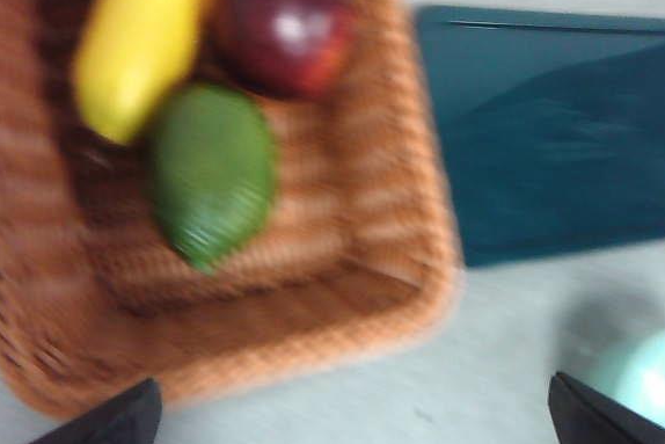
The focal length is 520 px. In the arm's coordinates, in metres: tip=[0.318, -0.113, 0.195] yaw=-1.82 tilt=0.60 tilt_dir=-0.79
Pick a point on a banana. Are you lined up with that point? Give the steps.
Banana: at (129, 53)
Where the gripper would land if lowered straight down: (275, 367)
Gap right in the image ~ -0.065 m
Gap up in the image ~ 0.138 m
Image right, in the arm's axes = (cos(yaw), sin(yaw)) = (cos(-1.82), sin(-1.82)) = (-0.247, -0.969)
Image up, in the arm's axes = (-sin(yaw), cos(yaw)) = (0.969, -0.247)
Move = gap right * image right + gap up * image up = -0.065 * (-0.247, -0.969) + 0.138 * (0.969, -0.247) = (0.150, 0.029) m
Target = tip + move = (0.318, -0.113) + (0.150, 0.029) = (0.468, -0.084) m
Distance to move = sqrt(0.150**2 + 0.029**2) = 0.153 m
Lined up (within 0.02 m)? 0.153 >= 0.02, so no
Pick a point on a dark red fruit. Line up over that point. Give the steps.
Dark red fruit: at (286, 30)
Where the gripper would land if lowered straight down: (275, 367)
Gap right in the image ~ 0.001 m
Gap up in the image ~ 0.149 m
Image right, in the arm's axes = (cos(yaw), sin(yaw)) = (cos(-1.82), sin(-1.82)) = (-0.247, -0.969)
Image up, in the arm's axes = (-sin(yaw), cos(yaw)) = (0.969, -0.247)
Move = gap right * image right + gap up * image up = 0.001 * (-0.247, -0.969) + 0.149 * (0.969, -0.247) = (0.144, -0.038) m
Target = tip + move = (0.318, -0.113) + (0.144, -0.038) = (0.462, -0.151) m
Distance to move = sqrt(0.144**2 + (-0.038)**2) = 0.149 m
Lined up before moving (within 0.02 m)? 0.149 >= 0.02, so no
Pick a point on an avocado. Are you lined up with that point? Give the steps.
Avocado: at (213, 174)
Where the gripper would land if lowered straight down: (275, 367)
Gap right in the image ~ -0.028 m
Gap up in the image ~ 0.084 m
Image right, in the arm's axes = (cos(yaw), sin(yaw)) = (cos(-1.82), sin(-1.82)) = (-0.247, -0.969)
Image up, in the arm's axes = (-sin(yaw), cos(yaw)) = (0.969, -0.247)
Move = gap right * image right + gap up * image up = -0.028 * (-0.247, -0.969) + 0.084 * (0.969, -0.247) = (0.088, 0.006) m
Target = tip + move = (0.318, -0.113) + (0.088, 0.006) = (0.406, -0.107) m
Distance to move = sqrt(0.088**2 + 0.006**2) = 0.088 m
Lined up (within 0.02 m)? 0.088 >= 0.02, so no
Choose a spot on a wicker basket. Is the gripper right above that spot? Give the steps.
Wicker basket: at (429, 286)
Where the gripper would land if lowered straight down: (275, 367)
Gap right in the image ~ 0.074 m
Gap up in the image ~ 0.036 m
Image right, in the arm's axes = (cos(yaw), sin(yaw)) = (cos(-1.82), sin(-1.82)) = (-0.247, -0.969)
Image up, in the arm's axes = (-sin(yaw), cos(yaw)) = (0.969, -0.247)
Move = gap right * image right + gap up * image up = 0.074 * (-0.247, -0.969) + 0.036 * (0.969, -0.247) = (0.017, -0.081) m
Target = tip + move = (0.318, -0.113) + (0.017, -0.081) = (0.335, -0.194) m
Distance to move = sqrt(0.017**2 + (-0.081)**2) = 0.083 m
Lined up (within 0.02 m)? 0.083 >= 0.02, so no
